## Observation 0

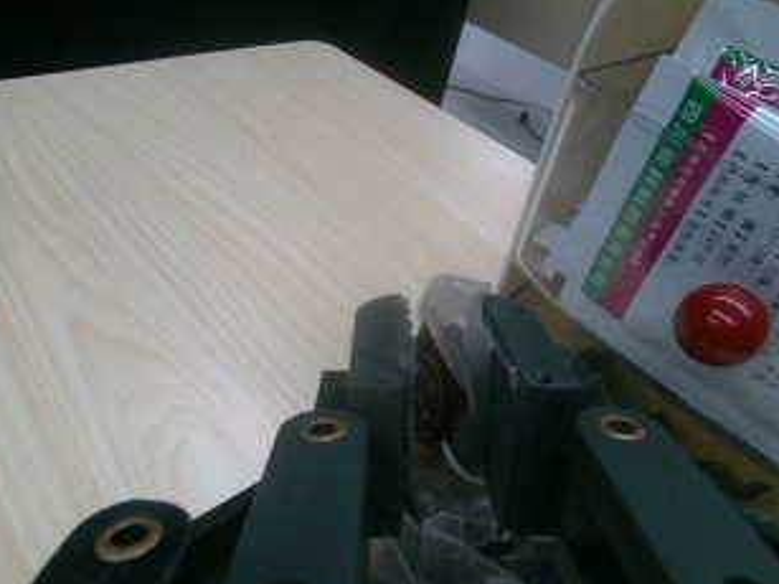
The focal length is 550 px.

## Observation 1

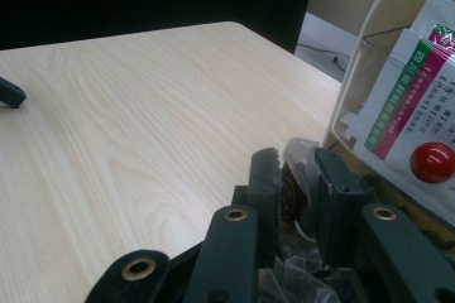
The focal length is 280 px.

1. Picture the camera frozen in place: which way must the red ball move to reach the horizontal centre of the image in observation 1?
left
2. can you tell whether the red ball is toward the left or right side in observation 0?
right
